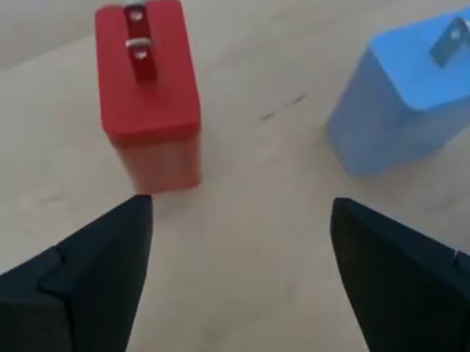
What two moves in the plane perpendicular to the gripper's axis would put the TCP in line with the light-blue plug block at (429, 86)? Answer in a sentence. The alignment correction needed for the light-blue plug block at (429, 86) in gripper coordinates is 5.5cm right and 3.0cm up.
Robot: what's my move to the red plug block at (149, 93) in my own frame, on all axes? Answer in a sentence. 2.5cm left, 2.8cm up and 1.9cm forward to get there.
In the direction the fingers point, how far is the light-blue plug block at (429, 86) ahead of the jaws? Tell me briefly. 2.1cm ahead.
